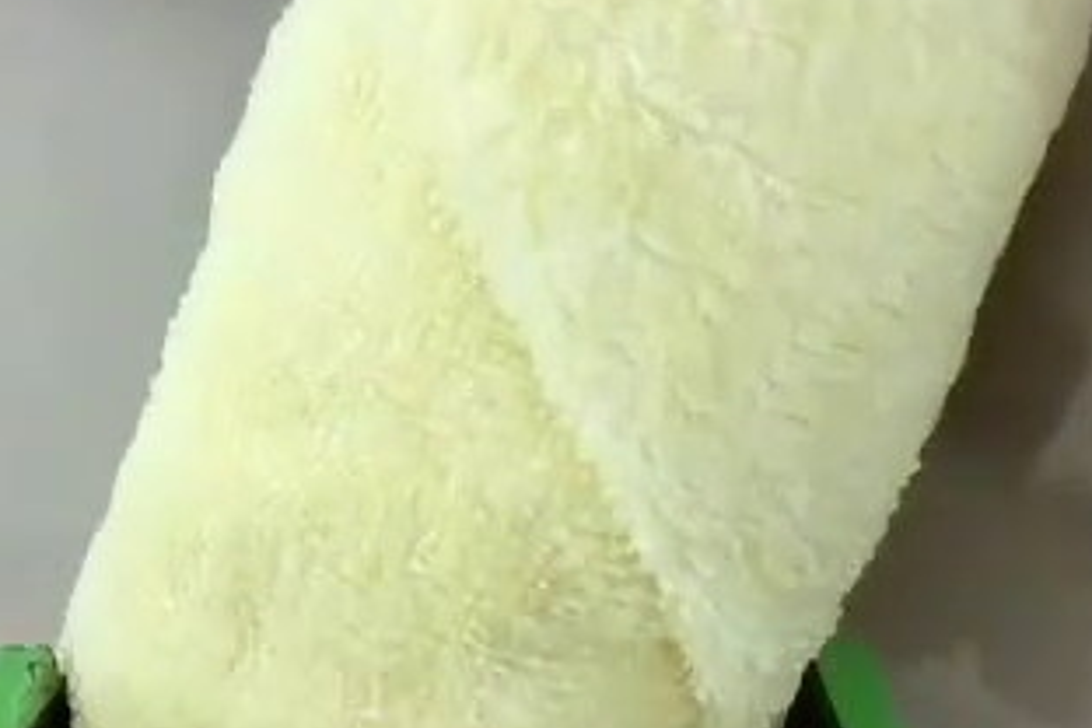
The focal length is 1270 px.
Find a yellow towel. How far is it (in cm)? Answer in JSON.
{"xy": [673, 57], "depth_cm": 9.4}
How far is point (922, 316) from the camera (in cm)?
10.1
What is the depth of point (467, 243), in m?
0.100
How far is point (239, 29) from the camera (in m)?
0.200
